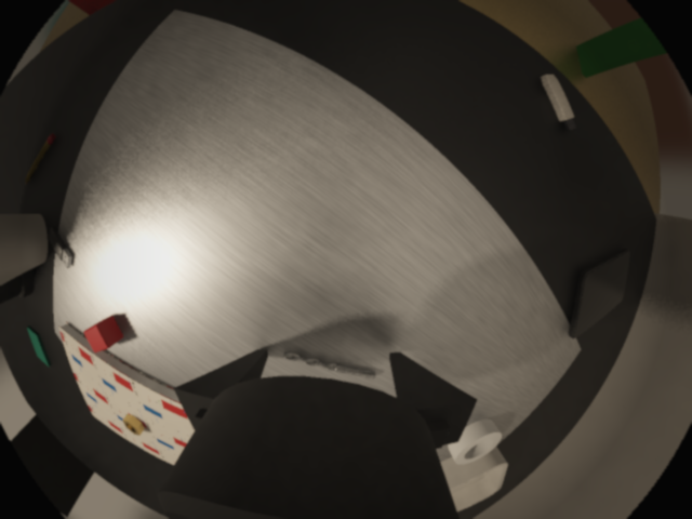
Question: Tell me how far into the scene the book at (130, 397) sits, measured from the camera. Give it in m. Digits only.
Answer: 0.12

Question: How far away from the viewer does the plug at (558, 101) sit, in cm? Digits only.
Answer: 10

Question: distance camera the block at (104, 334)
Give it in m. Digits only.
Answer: 0.10

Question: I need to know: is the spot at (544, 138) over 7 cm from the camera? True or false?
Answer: True

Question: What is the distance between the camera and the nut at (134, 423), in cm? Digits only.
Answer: 12

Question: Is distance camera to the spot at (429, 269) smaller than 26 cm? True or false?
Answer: True

